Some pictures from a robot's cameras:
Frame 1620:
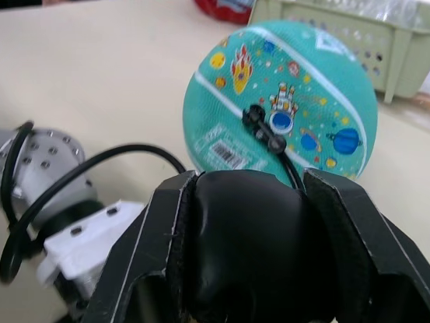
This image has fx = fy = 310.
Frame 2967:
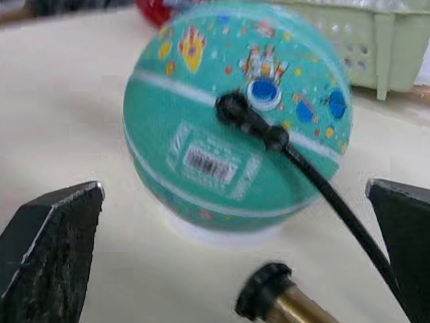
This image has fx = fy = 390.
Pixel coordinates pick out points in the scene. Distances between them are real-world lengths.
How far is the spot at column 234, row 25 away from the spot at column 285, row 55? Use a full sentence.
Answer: A string stretched from the spot at column 234, row 25 to the spot at column 285, row 55 would measure 38 mm.
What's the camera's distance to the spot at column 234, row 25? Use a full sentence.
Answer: The spot at column 234, row 25 is at a depth of 253 mm.
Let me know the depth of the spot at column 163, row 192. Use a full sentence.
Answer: In this image, the depth of the spot at column 163, row 192 is roughly 268 mm.
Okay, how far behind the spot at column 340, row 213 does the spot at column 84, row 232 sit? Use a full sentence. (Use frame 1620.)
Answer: The spot at column 84, row 232 sits deeper in the scene than the spot at column 340, row 213, by 100 mm.
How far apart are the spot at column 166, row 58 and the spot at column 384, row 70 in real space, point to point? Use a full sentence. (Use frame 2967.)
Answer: The Euclidean distance from the spot at column 166, row 58 to the spot at column 384, row 70 measures 359 mm.
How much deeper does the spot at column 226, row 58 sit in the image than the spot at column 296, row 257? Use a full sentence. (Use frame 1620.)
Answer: From the camera, the spot at column 226, row 58 is more distant than the spot at column 296, row 257 by 173 mm.
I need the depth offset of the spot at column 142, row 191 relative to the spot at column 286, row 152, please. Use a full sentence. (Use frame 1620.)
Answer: Taking the spot at column 286, row 152 as the reference, the spot at column 142, row 191 is farther away by 59 mm.
